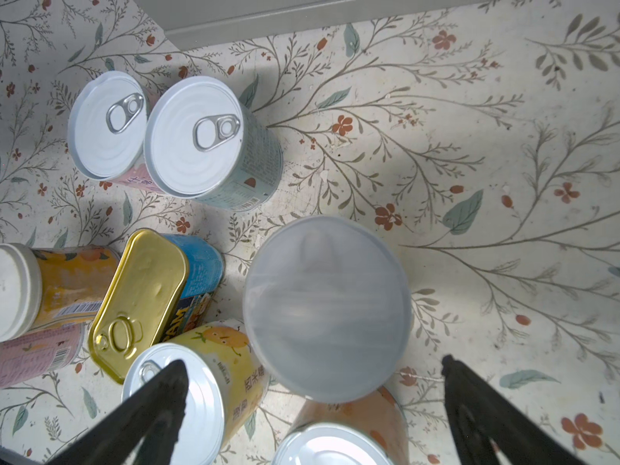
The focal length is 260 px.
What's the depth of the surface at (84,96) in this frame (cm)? Around 19.8 centimeters.
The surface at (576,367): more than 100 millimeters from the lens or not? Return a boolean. True
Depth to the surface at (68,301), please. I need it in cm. Around 21.0 centimeters.
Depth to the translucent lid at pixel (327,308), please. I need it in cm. Around 11.4 centimeters.
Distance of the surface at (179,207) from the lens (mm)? Around 243 millimeters.
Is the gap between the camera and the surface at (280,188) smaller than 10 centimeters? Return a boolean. False
